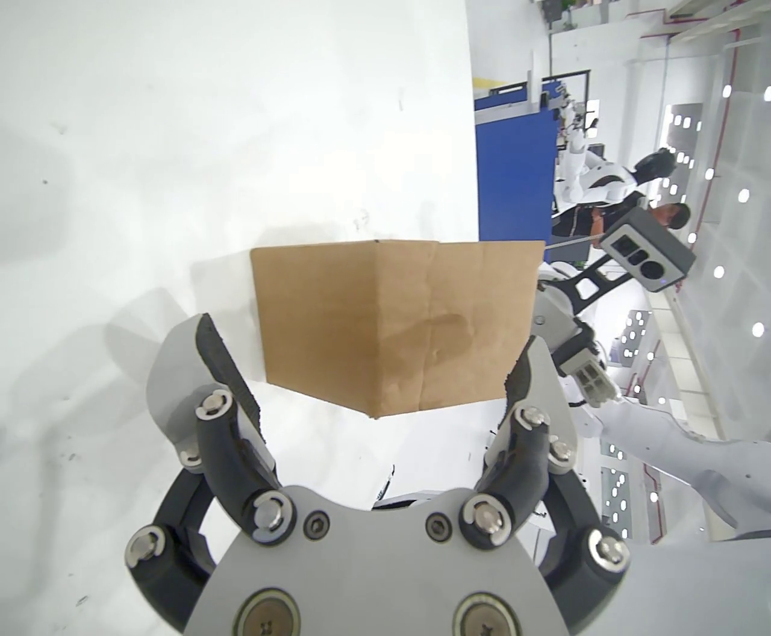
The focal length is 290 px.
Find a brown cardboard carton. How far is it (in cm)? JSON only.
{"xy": [373, 327], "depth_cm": 12.7}
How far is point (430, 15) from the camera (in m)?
0.31
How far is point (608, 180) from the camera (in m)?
1.83
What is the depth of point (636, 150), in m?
4.92
